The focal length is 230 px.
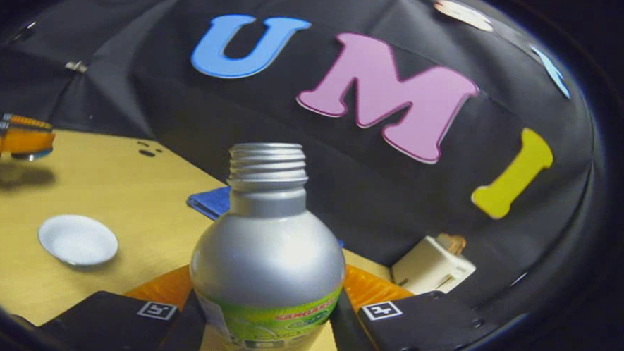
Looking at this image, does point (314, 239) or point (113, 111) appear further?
point (113, 111)

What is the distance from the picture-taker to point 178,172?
1.619 ft

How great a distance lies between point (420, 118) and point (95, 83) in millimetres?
903

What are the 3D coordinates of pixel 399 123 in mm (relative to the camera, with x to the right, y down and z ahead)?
(200, -129, 467)

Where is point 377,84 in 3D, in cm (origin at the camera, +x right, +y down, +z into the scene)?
(15.6, -23.0, 45.6)

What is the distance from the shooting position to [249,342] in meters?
0.076

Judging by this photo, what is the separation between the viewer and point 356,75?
0.459 metres

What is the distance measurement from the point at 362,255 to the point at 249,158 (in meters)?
0.564

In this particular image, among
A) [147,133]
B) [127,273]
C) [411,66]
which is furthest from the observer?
[147,133]

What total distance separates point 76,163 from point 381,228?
0.709 meters

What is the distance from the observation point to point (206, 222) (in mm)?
372

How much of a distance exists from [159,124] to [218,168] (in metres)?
0.241

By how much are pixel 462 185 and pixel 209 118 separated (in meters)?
0.681

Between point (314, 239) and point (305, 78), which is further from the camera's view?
point (305, 78)

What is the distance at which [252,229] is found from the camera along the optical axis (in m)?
0.082

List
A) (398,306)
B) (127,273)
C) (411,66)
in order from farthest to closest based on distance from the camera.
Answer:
(411,66), (127,273), (398,306)

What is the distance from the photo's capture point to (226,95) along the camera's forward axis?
524 millimetres

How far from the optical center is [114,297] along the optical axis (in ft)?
0.175

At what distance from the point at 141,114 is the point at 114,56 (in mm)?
244

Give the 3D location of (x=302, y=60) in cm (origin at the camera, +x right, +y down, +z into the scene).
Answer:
(-1.1, -30.9, 46.9)

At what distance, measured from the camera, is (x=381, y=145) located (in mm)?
488

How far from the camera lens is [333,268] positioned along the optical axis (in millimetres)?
89

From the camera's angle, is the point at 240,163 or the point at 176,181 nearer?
the point at 240,163
